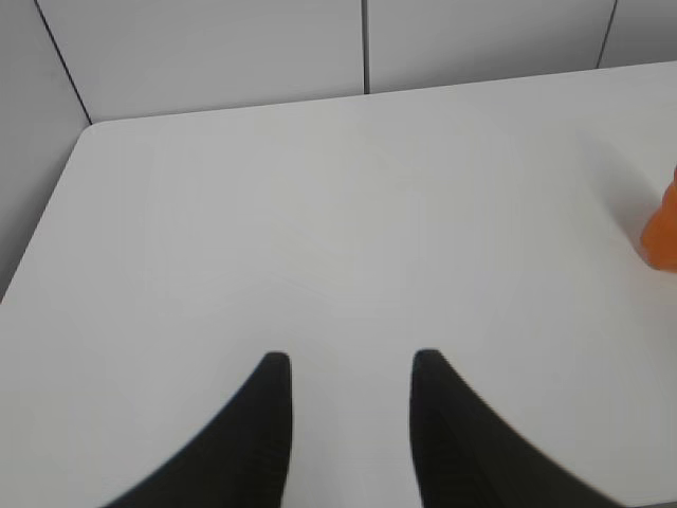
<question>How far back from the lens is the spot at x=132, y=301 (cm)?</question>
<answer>47.7cm</answer>
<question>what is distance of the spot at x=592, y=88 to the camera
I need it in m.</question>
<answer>0.685m</answer>
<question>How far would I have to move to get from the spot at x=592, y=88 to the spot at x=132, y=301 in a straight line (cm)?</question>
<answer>61.4cm</answer>
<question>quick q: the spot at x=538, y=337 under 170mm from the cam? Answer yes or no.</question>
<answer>no</answer>
